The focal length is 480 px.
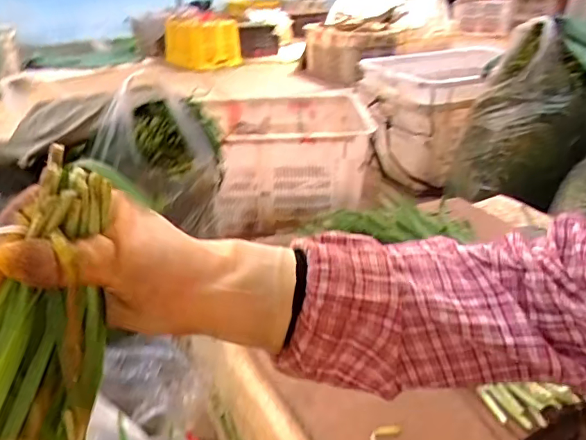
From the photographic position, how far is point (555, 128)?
133.1 cm

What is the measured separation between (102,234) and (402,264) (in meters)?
0.187

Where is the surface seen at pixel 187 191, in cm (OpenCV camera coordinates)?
(-18.7, -5.1, 83.8)

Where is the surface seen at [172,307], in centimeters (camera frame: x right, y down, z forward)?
(-6.8, 4.9, 26.6)

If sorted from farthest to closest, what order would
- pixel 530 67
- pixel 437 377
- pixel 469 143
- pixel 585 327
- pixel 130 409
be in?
pixel 469 143 > pixel 530 67 > pixel 130 409 > pixel 437 377 > pixel 585 327

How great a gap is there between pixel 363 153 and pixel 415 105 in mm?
364

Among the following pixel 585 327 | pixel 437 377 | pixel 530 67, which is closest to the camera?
pixel 585 327

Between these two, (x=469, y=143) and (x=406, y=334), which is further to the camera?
(x=469, y=143)

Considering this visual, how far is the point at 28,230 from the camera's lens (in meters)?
0.237

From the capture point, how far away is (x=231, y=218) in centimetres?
146.6

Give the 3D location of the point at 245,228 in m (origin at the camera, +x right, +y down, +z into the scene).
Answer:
(-0.154, 0.028, 1.546)

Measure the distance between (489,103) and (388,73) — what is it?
439 mm

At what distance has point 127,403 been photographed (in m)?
0.815

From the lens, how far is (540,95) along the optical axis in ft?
4.408

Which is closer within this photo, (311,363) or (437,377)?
(311,363)

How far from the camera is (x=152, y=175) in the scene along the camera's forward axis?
831 mm

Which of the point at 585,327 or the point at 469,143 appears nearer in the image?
the point at 585,327

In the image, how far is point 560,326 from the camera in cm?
29.3

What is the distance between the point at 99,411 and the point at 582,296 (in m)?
0.473

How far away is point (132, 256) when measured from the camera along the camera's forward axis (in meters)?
0.247

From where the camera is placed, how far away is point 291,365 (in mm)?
301

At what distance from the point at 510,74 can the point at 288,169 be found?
686mm

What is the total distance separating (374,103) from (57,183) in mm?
1609
